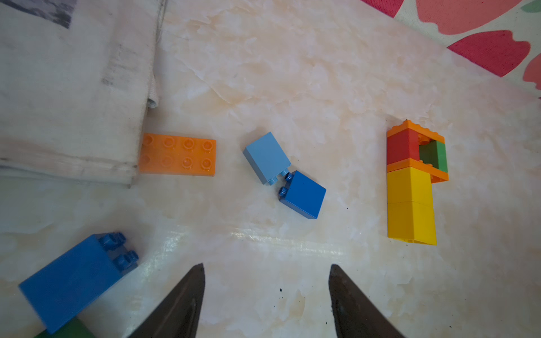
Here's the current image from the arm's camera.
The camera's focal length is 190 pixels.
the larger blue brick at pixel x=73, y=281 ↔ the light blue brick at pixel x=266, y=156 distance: 15.6 centimeters.
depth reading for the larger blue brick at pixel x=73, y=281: 11.4 centimeters.
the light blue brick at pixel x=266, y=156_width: 3.5 centimeters.
